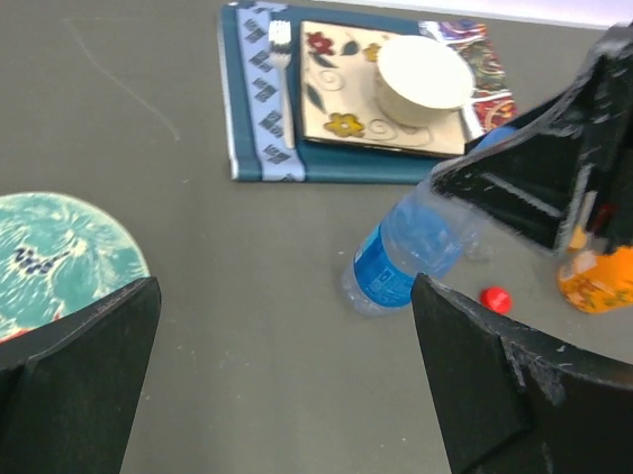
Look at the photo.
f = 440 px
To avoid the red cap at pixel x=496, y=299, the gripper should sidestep left.
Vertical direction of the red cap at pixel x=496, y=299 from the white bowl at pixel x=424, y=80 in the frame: down
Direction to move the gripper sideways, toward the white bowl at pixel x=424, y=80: right.
